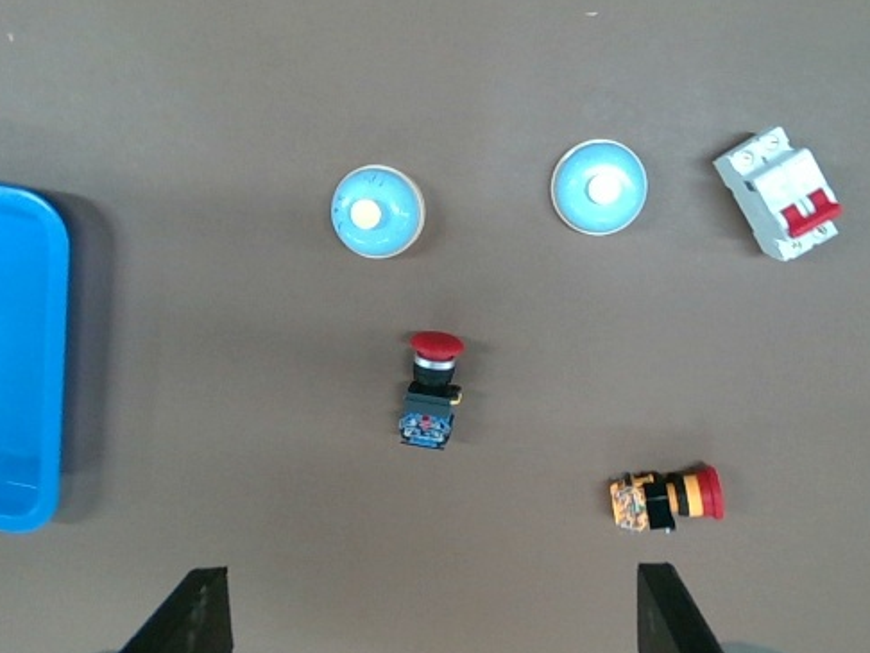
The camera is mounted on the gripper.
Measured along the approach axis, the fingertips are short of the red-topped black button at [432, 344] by 13 inches.
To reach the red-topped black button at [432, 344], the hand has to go left.
